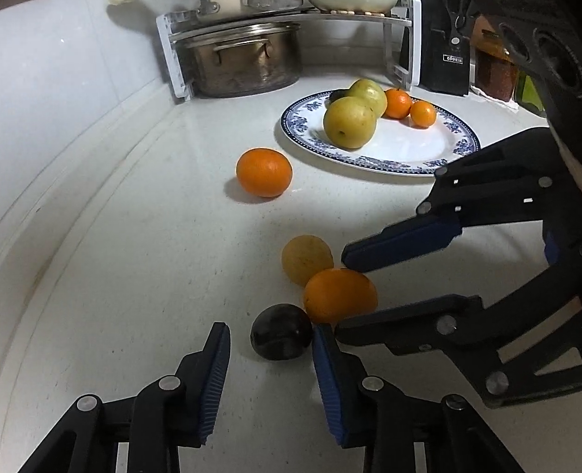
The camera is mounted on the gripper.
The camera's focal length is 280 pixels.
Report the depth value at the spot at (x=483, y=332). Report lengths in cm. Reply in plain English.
The spot at (x=483, y=332) appears at a camera distance of 6.8 cm.

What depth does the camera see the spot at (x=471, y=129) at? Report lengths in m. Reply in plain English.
The camera is separated from the spot at (x=471, y=129) by 0.261 m.

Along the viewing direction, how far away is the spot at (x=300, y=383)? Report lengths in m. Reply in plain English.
The estimated depth of the spot at (x=300, y=383) from the camera is 0.117 m.

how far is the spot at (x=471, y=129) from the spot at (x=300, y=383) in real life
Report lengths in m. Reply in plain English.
Between the spot at (x=300, y=383) and the spot at (x=471, y=129), the distance is 0.312 m.

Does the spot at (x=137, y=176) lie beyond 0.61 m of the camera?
no

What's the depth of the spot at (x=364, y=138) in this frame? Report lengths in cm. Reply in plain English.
The spot at (x=364, y=138) lies at roughly 23.5 cm from the camera.

